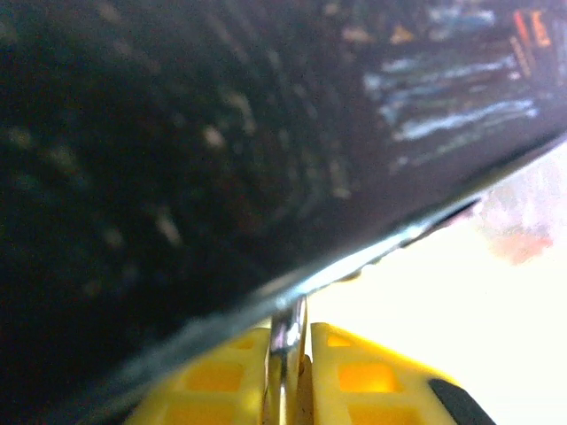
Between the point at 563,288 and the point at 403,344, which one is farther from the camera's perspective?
the point at 563,288

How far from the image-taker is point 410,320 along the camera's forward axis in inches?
5.63

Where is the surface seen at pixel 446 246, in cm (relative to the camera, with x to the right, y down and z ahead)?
(7.6, 1.6, 16.3)

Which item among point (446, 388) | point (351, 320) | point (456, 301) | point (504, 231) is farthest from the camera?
point (504, 231)

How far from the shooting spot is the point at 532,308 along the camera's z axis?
0.192 m

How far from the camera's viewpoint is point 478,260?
0.174 m

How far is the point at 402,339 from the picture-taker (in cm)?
13.9

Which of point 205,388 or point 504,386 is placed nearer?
point 205,388

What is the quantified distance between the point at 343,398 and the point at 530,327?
18.2 cm

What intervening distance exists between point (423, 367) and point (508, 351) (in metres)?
0.142

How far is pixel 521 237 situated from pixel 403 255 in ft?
0.331

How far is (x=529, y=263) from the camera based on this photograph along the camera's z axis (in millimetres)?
199

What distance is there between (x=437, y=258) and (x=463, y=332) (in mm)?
36

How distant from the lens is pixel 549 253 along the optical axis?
0.213 m

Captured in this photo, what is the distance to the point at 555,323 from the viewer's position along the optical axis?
202mm

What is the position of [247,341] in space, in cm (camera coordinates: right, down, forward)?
(-0.8, 3.0, 8.0)

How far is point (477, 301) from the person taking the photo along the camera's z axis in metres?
0.168
